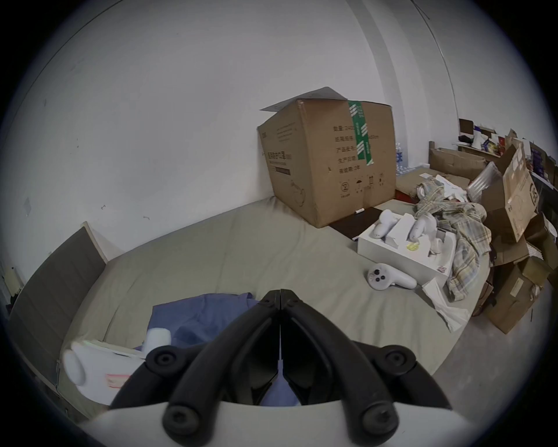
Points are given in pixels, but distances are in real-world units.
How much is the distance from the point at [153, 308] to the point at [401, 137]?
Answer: 2274 mm
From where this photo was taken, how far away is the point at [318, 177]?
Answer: 576 mm
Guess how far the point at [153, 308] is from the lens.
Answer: 399 mm
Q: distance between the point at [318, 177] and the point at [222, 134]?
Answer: 714 mm
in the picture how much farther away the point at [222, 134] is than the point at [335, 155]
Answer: 344 mm
